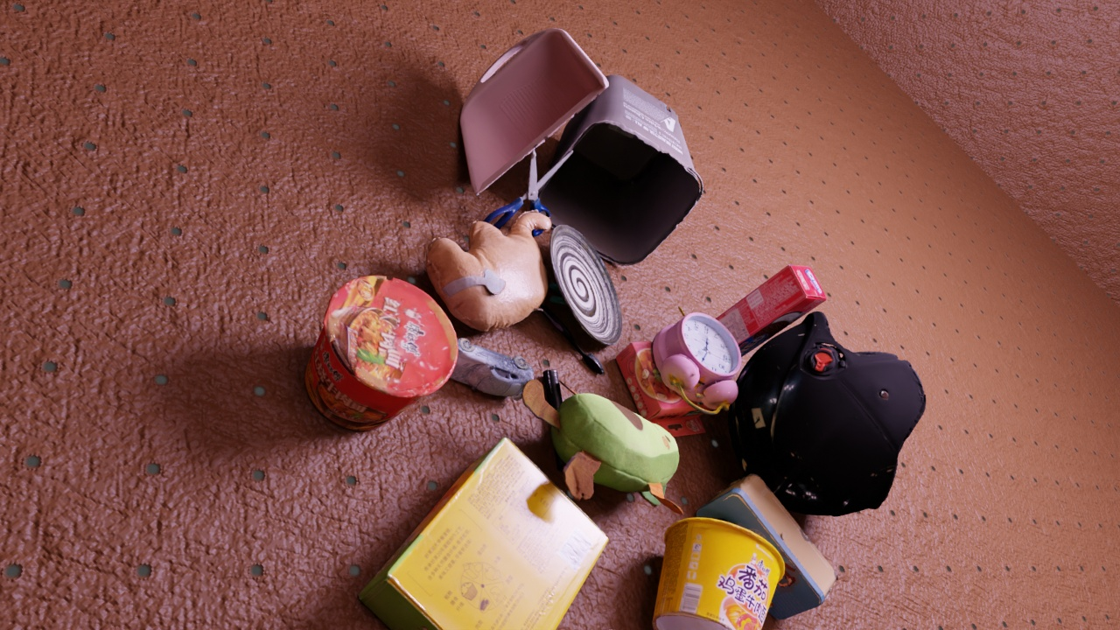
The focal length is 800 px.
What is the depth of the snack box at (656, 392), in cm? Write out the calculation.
Edges: (627, 345), (690, 435)
Physical size parallel to the image plane: about 15.0 cm
Size in the image = sqrt((690 - 627)^2 + (435 - 345)^2) = 110 px
Depth = focal length * physical size / size in the image = 800 * 15.0 / 110 = 109.1 cm
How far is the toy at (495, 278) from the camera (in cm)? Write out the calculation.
Edges: (425, 270), (546, 270)
Physical size parallel to the image plane: about 15.3 cm
Size in the image = 546 - 425 = 121 px
Depth = focal length * physical size / size in the image = 800 * 15.3 / 121 = 101.2 cm
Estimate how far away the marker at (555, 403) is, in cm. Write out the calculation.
Edges: (545, 370), (562, 469)
Physical size parallel to the image plane: about 12.1 cm
Size in the image = sqrt((562 - 545)^2 + (469 - 370)^2) = 100 px
Depth = focal length * physical size / size in the image = 800 * 12.1 / 100 = 96.8 cm
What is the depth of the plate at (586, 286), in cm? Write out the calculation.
Edges: (560, 225), (610, 346)
Physical size parallel to the image plane: about 17.8 cm
Size in the image = sqrt((610 - 560)^2 + (346 - 225)^2) = 131 px
Depth = focal length * physical size / size in the image = 800 * 17.8 / 131 = 108.7 cm
